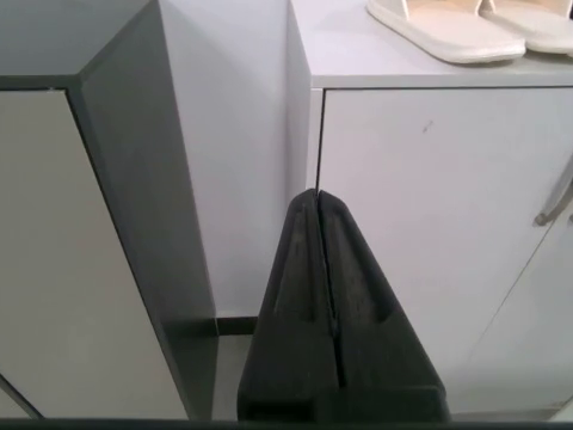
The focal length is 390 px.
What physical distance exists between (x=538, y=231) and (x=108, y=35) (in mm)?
357

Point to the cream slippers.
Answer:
(488, 24)

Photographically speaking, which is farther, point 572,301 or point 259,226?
point 259,226

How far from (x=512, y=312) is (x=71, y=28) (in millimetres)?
467

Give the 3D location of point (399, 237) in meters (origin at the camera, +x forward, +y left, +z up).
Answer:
(0.307, -0.088, -0.017)

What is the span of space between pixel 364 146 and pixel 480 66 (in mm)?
82

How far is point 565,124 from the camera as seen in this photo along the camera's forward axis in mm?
245

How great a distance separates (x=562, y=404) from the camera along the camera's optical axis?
58.6cm

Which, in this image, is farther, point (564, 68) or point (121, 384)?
point (121, 384)

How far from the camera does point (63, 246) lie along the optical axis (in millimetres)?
301

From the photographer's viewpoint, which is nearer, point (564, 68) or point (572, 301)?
point (564, 68)

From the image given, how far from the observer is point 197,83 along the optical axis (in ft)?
1.41

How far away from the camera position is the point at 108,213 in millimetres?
280

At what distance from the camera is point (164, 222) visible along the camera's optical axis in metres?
0.39

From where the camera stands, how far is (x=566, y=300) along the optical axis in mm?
388

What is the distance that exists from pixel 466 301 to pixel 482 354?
132 millimetres

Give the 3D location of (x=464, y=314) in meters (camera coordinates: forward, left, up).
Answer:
(0.394, -0.180, -0.101)

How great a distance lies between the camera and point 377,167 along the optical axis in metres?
0.26
